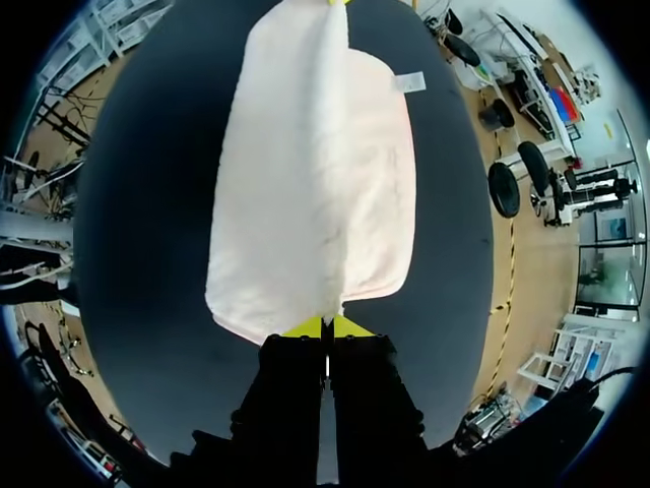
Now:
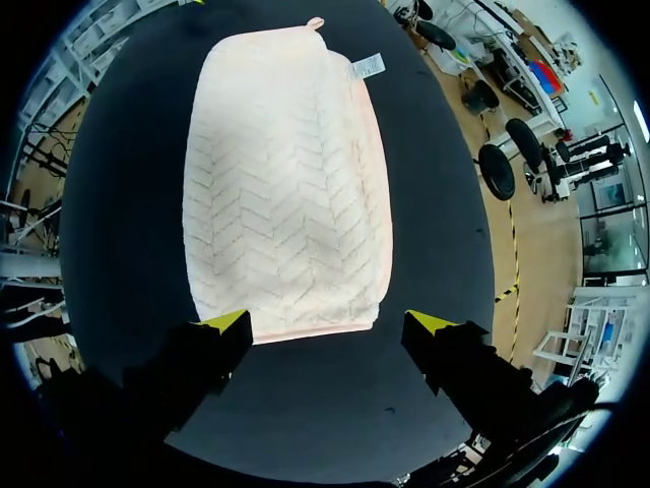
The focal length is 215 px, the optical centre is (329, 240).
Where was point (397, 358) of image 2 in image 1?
[401, 351]
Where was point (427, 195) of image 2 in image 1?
[444, 204]
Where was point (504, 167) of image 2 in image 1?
[511, 186]
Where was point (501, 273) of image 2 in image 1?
[498, 288]
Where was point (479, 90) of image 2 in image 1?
[497, 109]
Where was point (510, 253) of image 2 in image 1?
[507, 270]
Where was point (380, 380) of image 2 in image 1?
hidden
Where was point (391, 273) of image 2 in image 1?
[408, 272]
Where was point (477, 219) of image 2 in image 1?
[485, 232]
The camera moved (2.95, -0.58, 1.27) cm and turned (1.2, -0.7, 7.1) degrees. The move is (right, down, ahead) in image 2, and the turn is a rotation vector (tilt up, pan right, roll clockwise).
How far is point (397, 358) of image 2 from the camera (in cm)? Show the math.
Match in image 1: (401, 351)
Lens distortion: too large to triangulate
Depth ≈ 21.1 cm
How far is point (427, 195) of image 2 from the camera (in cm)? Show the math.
Match in image 1: (444, 204)
Lens distortion: too large to triangulate
Depth ≈ 23.3 cm
